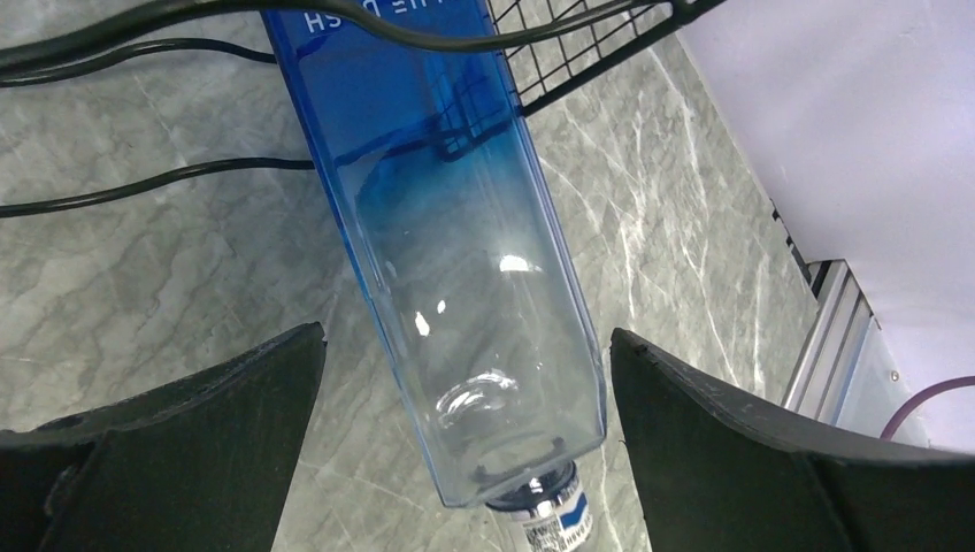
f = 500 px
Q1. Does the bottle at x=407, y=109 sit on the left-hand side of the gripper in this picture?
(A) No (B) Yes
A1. B

